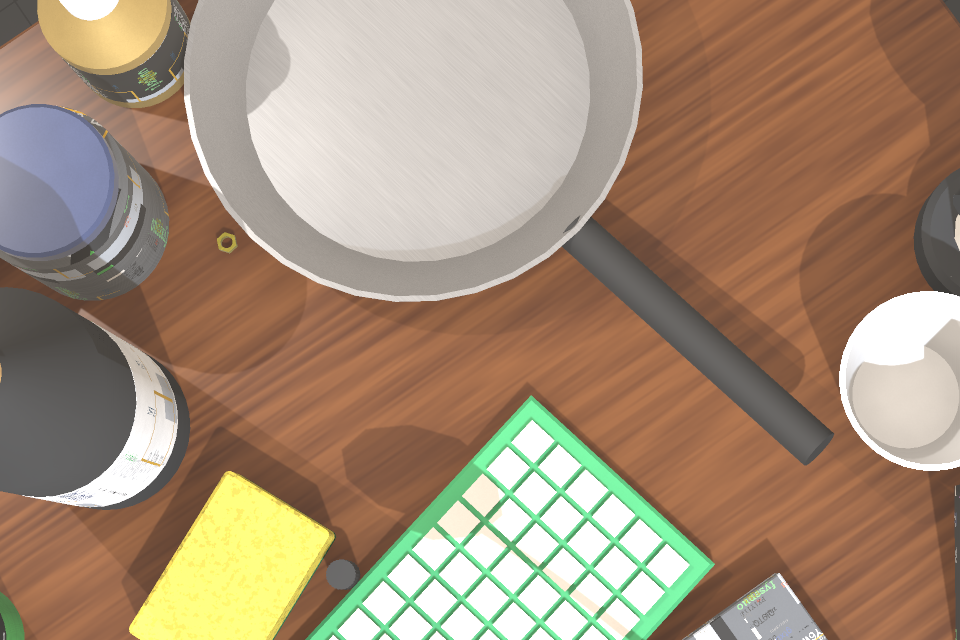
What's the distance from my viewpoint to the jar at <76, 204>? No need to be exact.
110 cm.

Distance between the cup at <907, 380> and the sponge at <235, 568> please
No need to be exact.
36 cm.

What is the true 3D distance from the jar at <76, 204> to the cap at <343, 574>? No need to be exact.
24 cm.

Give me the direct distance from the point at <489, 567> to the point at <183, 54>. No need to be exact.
32 cm.

